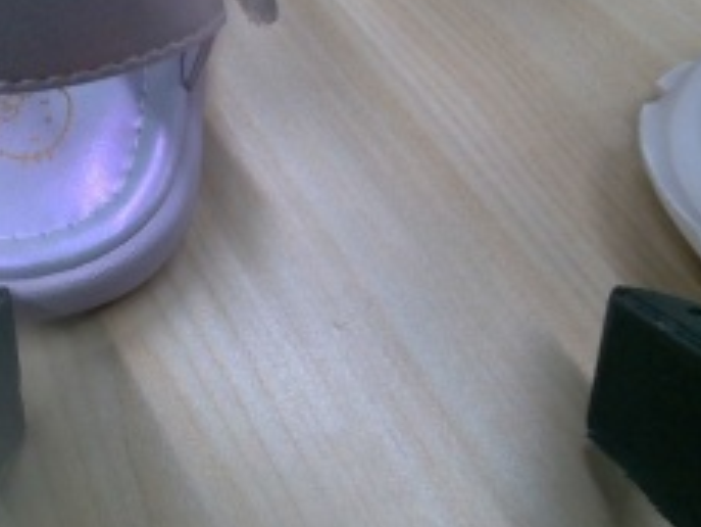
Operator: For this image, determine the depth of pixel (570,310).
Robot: Close to 11.5cm.
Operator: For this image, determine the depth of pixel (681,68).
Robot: Close to 13.5cm.
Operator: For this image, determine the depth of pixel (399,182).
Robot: Close to 12.4cm.
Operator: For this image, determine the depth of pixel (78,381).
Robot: Close to 9.7cm.
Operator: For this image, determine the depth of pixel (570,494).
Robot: Close to 10.0cm.
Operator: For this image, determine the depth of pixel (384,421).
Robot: Close to 10.1cm.
